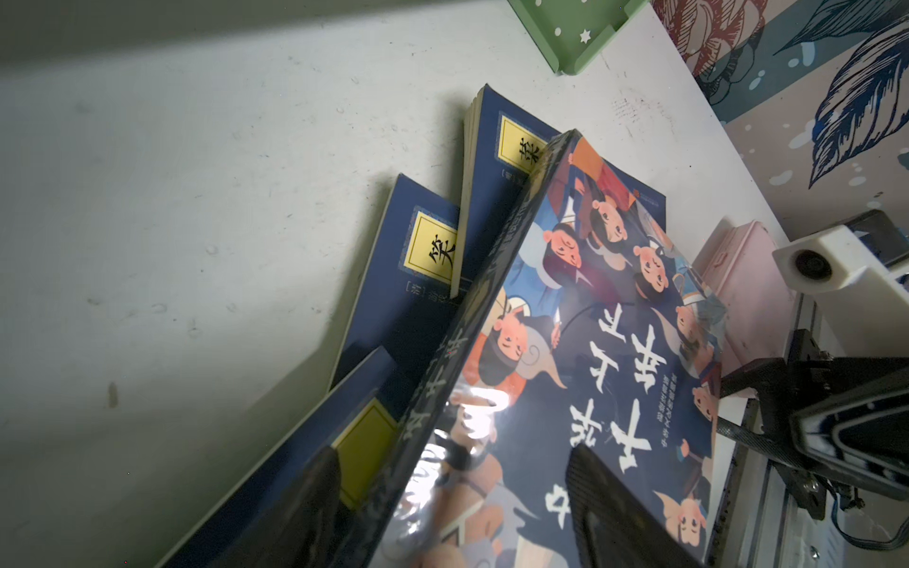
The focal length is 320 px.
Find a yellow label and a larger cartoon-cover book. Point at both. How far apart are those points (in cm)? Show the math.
Yellow label: pixel (431, 249), depth ≈ 16.8 cm
Larger cartoon-cover book: pixel (579, 351), depth ≈ 15.1 cm
Difference in the image plane ≈ 8.5 cm
Depth difference = 16.8 - 15.1 = 1.7 cm
Distance = √(difference in the image plane² + depth difference²) = √(8.5² + 1.7²) = 8.7 cm
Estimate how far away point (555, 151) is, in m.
0.187
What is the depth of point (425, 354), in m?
0.154
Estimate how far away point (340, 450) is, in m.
0.113
